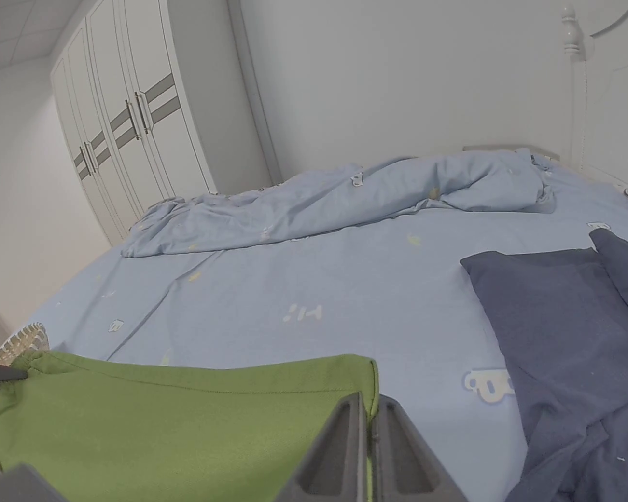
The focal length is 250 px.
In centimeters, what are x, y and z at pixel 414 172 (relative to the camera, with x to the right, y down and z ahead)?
(21.6, -17.8, 51.3)

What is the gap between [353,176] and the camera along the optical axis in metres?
0.589

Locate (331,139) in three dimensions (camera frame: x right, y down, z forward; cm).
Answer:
(8.5, -65.0, 140.6)

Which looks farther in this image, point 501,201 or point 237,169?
point 237,169

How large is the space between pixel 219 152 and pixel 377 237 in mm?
1125

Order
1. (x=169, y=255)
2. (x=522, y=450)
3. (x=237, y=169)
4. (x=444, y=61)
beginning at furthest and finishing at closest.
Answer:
(x=237, y=169) → (x=444, y=61) → (x=169, y=255) → (x=522, y=450)

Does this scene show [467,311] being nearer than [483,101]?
Yes

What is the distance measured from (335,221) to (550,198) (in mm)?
462

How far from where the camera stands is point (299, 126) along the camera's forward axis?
1.432 meters

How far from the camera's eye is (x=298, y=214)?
551 millimetres

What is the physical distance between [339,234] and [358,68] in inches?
45.31

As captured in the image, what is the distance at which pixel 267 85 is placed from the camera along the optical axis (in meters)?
1.362

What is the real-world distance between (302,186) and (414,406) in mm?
610

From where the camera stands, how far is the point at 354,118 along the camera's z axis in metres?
1.297

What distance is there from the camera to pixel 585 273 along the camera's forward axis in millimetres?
193

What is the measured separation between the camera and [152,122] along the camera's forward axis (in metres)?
1.174

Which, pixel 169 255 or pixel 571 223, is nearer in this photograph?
pixel 571 223

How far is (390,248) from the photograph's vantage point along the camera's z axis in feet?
1.298

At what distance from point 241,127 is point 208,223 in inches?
37.72

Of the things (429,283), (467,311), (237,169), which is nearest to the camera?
(467,311)

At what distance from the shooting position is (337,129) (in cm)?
136.4

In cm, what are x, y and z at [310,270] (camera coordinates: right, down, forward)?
(-0.6, 3.0, 40.0)

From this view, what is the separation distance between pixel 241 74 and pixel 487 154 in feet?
4.853
